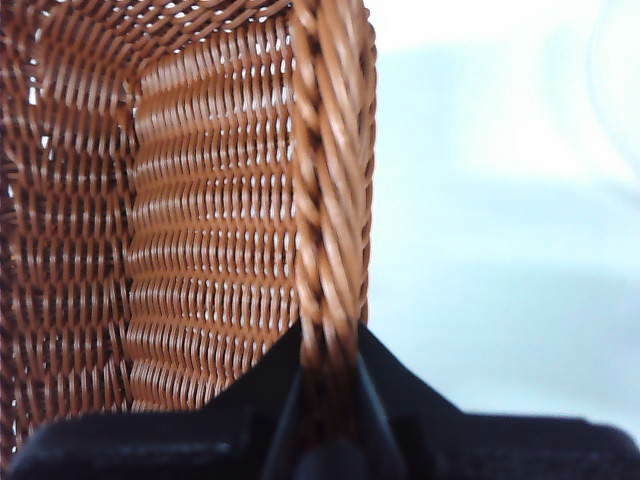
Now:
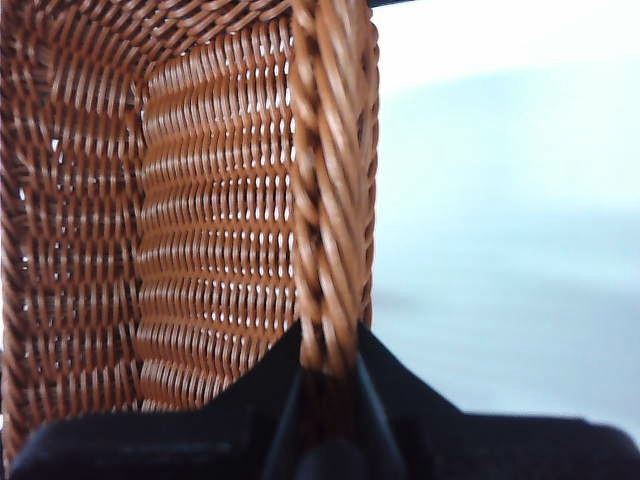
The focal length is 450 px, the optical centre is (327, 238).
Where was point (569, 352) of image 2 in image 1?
[438, 290]
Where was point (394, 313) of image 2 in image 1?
hidden
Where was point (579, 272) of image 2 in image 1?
[450, 215]
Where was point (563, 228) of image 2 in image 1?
[439, 174]
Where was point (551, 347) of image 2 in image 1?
[423, 286]
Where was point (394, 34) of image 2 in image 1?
out of view
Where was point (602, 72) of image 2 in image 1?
[482, 22]
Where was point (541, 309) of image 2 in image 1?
[416, 251]
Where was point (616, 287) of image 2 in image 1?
[481, 228]
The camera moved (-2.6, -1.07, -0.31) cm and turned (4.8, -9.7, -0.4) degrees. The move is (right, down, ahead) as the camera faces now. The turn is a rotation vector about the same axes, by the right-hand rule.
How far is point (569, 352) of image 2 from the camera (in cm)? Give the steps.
Match in image 1: (438, 290)
Lens distortion: small
Corrected for the turn = (438, 290) rotated by (-4.8, 9.7, 0.4) degrees = (525, 334)
Parallax in x = 525 - 569 = -44 px
Pixels from centre = 525 - 327 = 198 px
Depth = (focal length * move right - pixels from centre * move ahead) / parallax = (450 * (-2.6) - 198 * (-0.31)) / (-44) = (-1170 - (-61.38)) / (-44) = -1108.62 / (-44) = 25.2 cm
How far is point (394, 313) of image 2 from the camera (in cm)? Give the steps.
Match in image 1: hidden, so can't triangulate
Estimated depth ~ 32.0 cm
